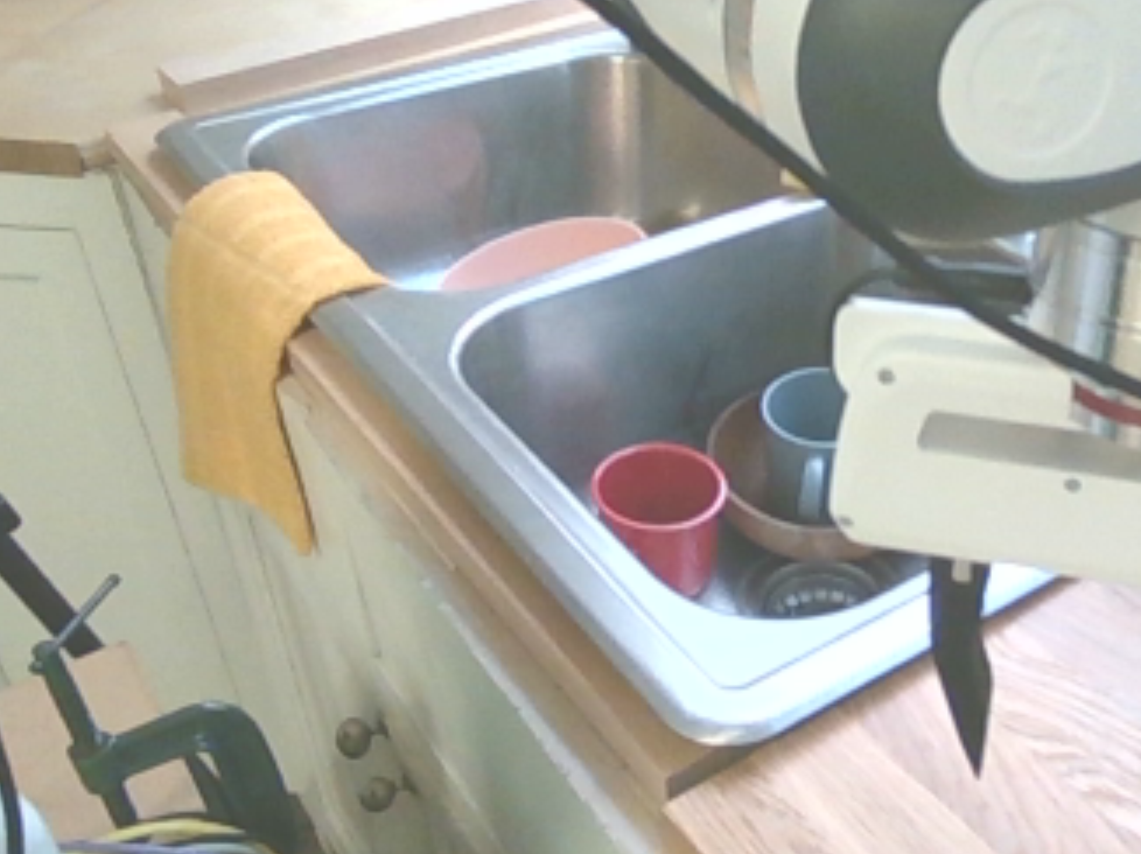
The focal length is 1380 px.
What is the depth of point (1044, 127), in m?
0.31
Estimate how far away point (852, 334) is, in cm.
44.4
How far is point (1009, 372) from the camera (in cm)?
41.9
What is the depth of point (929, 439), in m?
0.44
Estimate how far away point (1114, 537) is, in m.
0.43
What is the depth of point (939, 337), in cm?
42.2
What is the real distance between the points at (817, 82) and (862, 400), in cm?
15.1
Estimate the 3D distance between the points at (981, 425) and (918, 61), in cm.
16.3
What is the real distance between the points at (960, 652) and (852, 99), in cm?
23.7
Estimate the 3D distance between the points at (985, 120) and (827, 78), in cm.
3.6
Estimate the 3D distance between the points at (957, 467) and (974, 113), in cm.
16.1
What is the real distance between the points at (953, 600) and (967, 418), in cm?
7.2
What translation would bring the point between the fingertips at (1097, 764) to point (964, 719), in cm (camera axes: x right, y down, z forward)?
-4.9, -1.8, -0.7
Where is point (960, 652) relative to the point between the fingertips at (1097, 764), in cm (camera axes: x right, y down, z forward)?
-5.2, -4.4, -2.0
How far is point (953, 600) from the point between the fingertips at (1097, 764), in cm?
8.9
